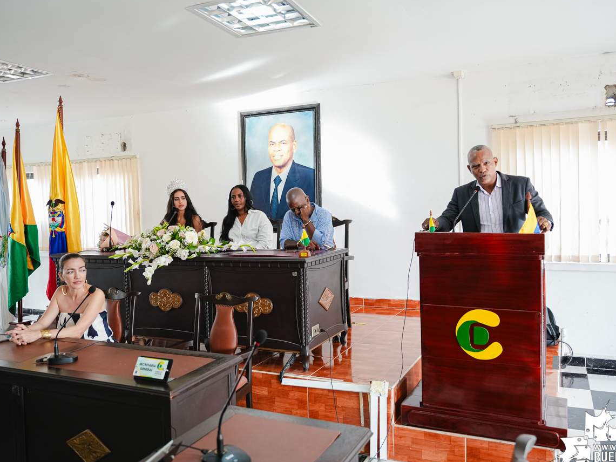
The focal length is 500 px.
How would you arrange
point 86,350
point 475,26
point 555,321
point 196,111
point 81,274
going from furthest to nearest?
point 196,111, point 555,321, point 475,26, point 81,274, point 86,350

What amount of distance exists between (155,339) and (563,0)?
4.30 m

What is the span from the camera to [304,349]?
143 inches

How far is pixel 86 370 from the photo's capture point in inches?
91.7

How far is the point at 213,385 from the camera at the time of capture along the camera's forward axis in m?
2.34

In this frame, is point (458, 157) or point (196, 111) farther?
point (196, 111)

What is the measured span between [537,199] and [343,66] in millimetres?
2620

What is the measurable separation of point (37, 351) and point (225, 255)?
161 cm

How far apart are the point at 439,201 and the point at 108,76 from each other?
3829 mm

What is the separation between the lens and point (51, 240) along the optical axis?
5149mm

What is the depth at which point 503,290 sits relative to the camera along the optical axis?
2.62 meters

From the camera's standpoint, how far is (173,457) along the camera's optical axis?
1416mm

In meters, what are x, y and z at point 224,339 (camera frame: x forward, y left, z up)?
(3.18, 0.53, -0.69)

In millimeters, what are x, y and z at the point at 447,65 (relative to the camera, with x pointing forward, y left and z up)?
(5107, -1443, 1711)

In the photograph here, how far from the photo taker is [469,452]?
280cm

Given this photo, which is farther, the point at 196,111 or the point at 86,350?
the point at 196,111

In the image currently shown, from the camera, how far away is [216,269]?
3969 millimetres

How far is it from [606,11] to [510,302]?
8.57 feet

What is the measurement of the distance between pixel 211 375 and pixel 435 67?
415cm

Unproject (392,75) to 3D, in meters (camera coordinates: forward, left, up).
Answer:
(5.46, -0.94, 1.72)

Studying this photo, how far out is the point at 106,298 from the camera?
342 cm

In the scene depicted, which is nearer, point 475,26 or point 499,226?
point 499,226

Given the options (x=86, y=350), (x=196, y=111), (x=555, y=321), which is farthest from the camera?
(x=196, y=111)
